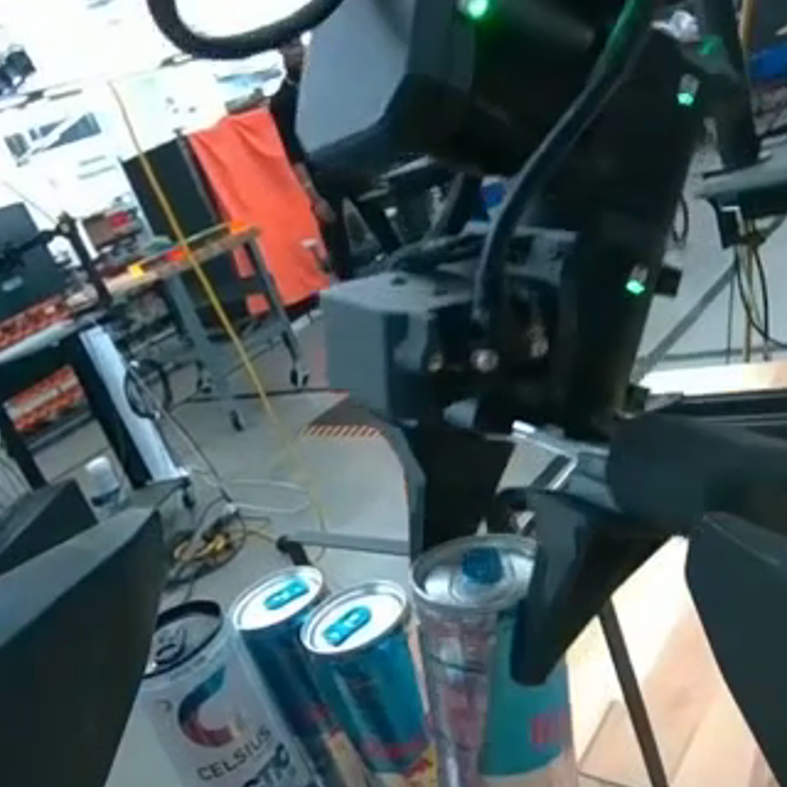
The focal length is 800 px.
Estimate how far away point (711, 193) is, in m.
1.08
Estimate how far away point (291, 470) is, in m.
3.54
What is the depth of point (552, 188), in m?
0.24
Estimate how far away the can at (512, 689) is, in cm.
28.4
